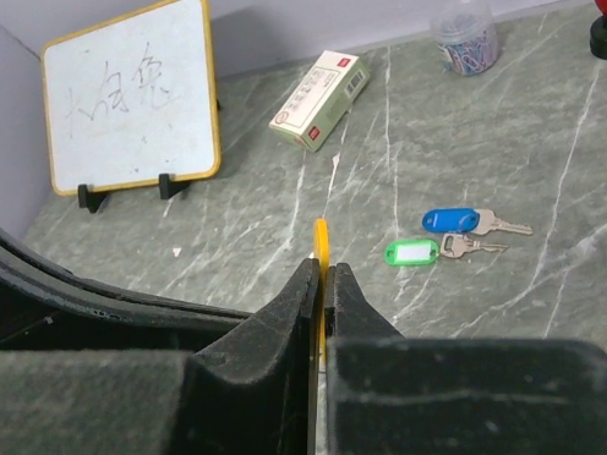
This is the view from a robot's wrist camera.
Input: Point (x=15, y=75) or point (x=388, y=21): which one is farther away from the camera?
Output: Point (x=15, y=75)
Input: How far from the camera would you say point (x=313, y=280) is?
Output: 5.0 inches
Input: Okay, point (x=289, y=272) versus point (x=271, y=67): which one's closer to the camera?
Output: Point (x=289, y=272)
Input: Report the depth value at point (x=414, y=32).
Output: 22.0 inches
